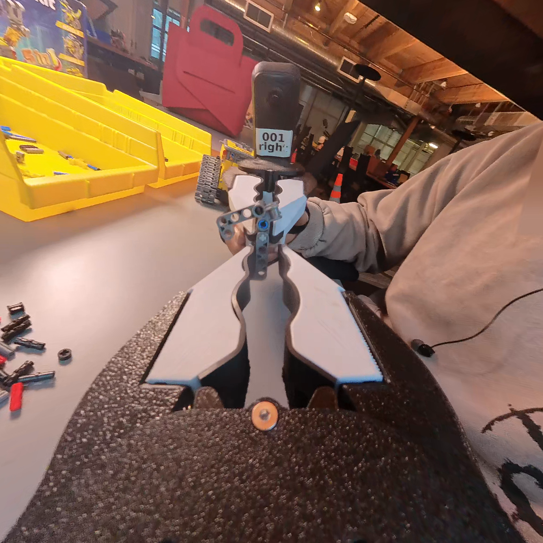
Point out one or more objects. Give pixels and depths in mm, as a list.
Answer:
- grey counter [117, 264]: 251 mm

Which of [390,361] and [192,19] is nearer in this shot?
[390,361]

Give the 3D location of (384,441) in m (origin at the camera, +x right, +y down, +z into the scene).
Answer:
(0.024, 0.036, 0.048)

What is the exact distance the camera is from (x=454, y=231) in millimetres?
265

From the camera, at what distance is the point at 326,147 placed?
4.525ft

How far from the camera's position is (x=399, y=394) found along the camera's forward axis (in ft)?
0.198

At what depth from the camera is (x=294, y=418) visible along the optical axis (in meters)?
0.052

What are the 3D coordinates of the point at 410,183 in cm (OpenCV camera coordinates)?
(22.5, -14.3, 36.9)

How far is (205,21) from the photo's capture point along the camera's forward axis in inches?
30.46

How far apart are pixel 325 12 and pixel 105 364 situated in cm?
718.9

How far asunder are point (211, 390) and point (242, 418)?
0.012 meters

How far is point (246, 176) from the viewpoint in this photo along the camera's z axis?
220 millimetres

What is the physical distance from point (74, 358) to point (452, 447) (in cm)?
21.6

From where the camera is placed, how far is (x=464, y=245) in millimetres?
248

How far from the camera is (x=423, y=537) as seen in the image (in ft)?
0.121

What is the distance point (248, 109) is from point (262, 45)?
5792mm

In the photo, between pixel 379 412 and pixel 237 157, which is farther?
pixel 237 157

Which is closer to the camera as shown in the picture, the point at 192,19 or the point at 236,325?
the point at 236,325
